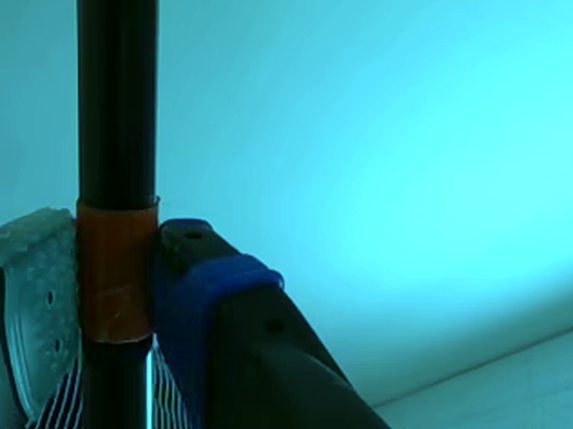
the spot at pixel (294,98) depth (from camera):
1.55 m.
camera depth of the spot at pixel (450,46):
1.41 m.
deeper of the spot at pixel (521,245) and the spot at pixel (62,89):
The spot at pixel (521,245).
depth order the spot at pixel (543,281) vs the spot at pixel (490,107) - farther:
The spot at pixel (543,281).
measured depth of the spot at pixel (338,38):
1.41 m.
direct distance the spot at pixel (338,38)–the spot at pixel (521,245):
0.80 m.
